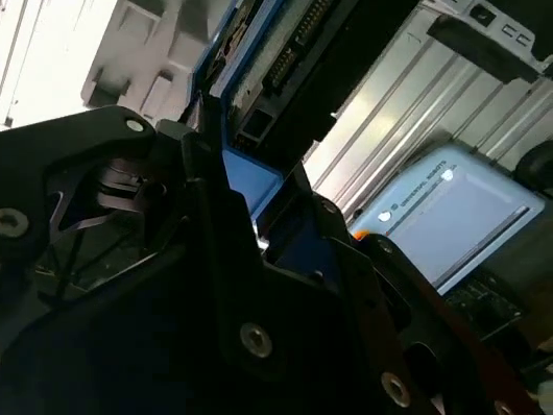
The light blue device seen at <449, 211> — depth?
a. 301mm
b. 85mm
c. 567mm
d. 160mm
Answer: c
